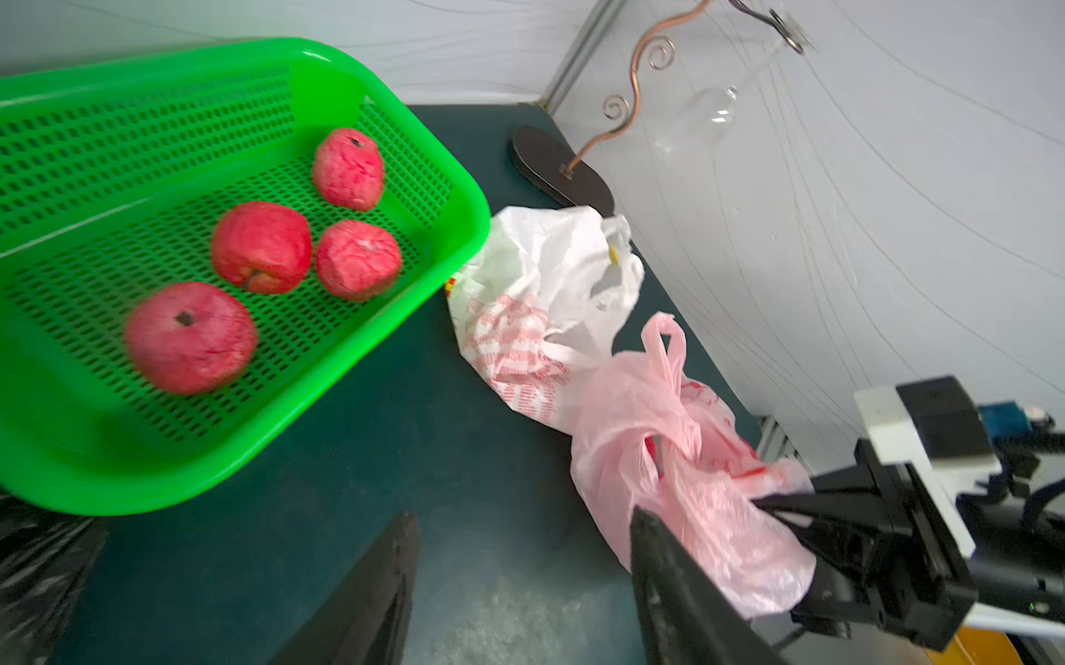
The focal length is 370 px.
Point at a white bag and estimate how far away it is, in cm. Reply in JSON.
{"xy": [541, 298], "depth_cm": 43.3}
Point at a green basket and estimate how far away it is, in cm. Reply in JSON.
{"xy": [138, 144], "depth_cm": 29.3}
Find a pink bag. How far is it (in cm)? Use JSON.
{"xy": [645, 403], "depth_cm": 33.0}
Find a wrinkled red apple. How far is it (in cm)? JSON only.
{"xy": [190, 328], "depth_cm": 24.8}
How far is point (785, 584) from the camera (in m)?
0.264
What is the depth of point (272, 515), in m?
0.284
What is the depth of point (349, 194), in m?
0.386
